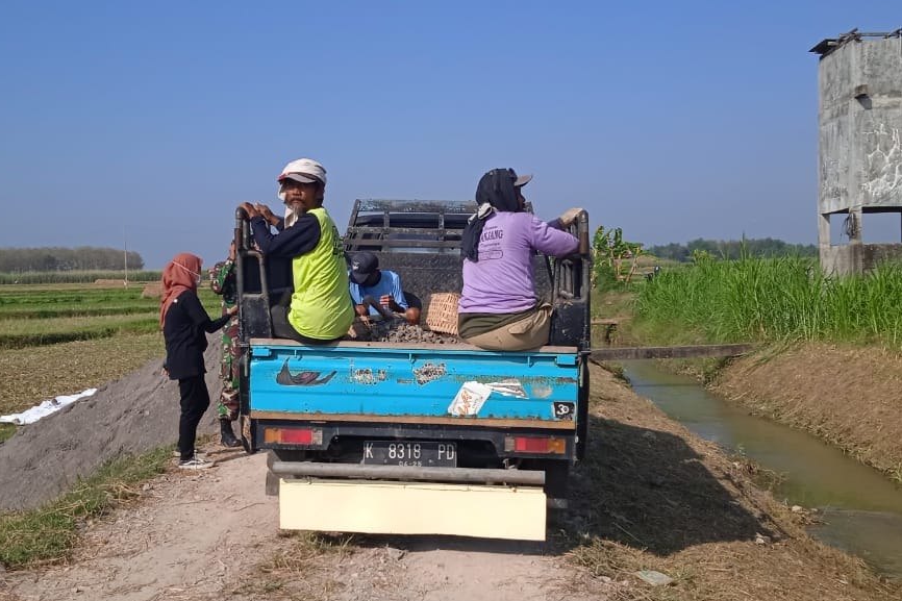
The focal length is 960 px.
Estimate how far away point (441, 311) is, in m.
6.89
